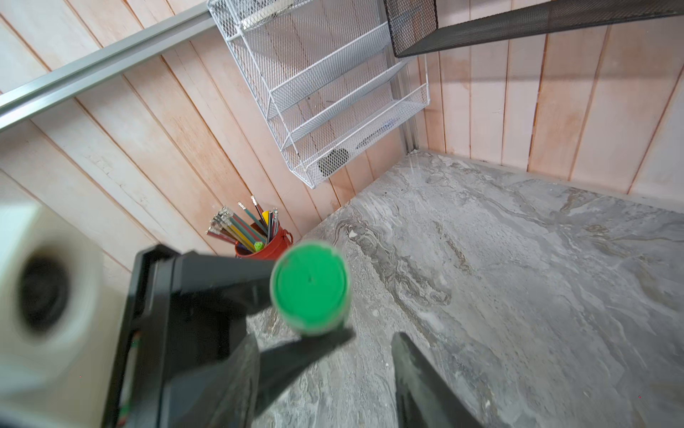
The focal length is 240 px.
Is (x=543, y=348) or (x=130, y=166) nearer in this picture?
(x=543, y=348)

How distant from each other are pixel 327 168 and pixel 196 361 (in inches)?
15.81

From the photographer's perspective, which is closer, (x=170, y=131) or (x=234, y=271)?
(x=234, y=271)

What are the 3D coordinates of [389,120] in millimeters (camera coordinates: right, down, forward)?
(135, -184, 522)

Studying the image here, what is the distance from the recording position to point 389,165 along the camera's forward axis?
0.719 m

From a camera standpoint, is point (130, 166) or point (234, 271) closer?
point (234, 271)

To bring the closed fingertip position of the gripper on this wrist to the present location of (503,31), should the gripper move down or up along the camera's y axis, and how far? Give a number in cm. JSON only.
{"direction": "up", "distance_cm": 25.4}

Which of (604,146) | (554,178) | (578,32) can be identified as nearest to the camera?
(578,32)

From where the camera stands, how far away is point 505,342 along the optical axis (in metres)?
0.289

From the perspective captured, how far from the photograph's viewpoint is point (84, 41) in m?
0.365

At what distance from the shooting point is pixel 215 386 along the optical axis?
68 millimetres

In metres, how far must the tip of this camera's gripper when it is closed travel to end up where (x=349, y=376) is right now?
0.287

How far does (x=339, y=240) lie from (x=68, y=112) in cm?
51.1

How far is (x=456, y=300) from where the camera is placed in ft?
1.137

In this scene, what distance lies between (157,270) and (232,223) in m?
0.314

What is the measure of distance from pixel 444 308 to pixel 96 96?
630 mm

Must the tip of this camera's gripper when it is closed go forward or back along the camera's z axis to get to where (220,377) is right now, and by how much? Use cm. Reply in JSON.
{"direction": "back", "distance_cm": 2.4}

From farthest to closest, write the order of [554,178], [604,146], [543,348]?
[554,178] > [604,146] > [543,348]

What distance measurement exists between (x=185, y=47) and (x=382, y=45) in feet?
1.241

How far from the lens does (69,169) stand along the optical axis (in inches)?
15.91

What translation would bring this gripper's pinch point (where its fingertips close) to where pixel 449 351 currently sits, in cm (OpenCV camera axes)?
(15.5, 11.7, 21.1)

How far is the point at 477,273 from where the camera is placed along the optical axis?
1.189 feet

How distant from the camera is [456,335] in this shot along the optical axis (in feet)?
1.036

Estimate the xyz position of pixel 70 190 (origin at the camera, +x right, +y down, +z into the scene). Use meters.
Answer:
(-0.449, -0.032, 0.414)

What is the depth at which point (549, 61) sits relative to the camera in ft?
1.241

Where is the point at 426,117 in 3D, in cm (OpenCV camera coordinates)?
(26.0, -23.0, 63.2)

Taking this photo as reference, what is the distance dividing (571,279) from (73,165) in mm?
771
